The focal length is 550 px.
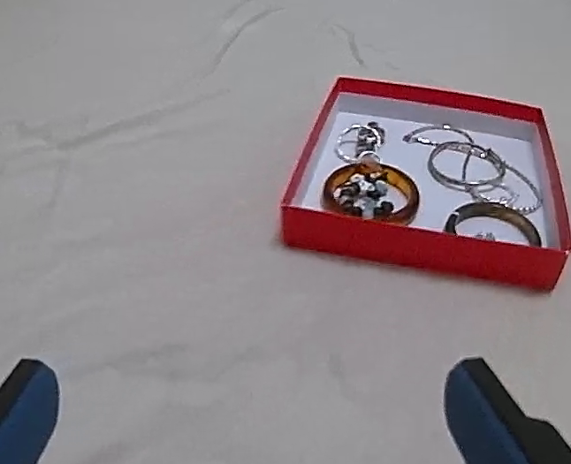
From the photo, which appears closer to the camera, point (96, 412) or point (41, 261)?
point (96, 412)

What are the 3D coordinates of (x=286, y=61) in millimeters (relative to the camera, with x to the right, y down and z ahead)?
(3, -203, 626)

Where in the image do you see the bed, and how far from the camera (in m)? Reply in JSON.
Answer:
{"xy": [172, 326], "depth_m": 0.339}

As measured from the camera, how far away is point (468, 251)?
350 millimetres

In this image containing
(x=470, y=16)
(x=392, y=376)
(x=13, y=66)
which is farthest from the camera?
(x=470, y=16)

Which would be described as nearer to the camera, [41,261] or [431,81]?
[41,261]

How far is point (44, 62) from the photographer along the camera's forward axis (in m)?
0.646

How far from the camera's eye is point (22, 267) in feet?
1.227

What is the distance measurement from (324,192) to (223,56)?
0.301 m

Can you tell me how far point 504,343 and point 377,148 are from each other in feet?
0.719

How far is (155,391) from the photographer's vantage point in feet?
0.994

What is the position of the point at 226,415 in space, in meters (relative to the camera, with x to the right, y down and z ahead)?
(-0.032, 0.104, 0.293)

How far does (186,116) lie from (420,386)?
355 mm

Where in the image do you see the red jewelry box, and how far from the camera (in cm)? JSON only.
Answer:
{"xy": [424, 254], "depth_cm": 36.3}

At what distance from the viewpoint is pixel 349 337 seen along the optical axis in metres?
0.334

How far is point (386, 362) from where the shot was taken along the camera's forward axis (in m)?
0.319

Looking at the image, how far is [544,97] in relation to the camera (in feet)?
1.892

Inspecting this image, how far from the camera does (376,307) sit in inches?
13.83

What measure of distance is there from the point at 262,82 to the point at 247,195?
20.0 cm
